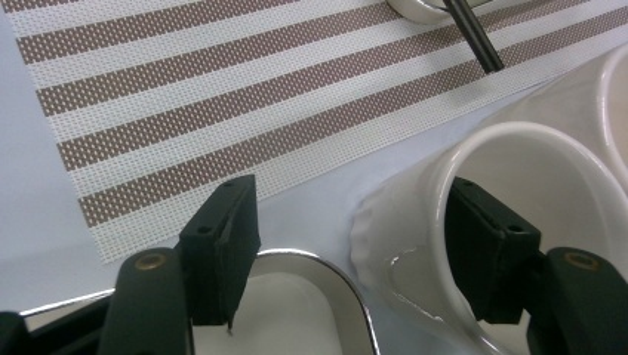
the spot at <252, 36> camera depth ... 14.6 cm
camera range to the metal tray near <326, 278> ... 11.4 cm
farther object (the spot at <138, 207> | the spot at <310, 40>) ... the spot at <310, 40>
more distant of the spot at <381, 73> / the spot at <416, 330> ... the spot at <381, 73>
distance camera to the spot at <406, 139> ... 15.4 cm
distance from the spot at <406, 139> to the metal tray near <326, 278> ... 7.8 cm
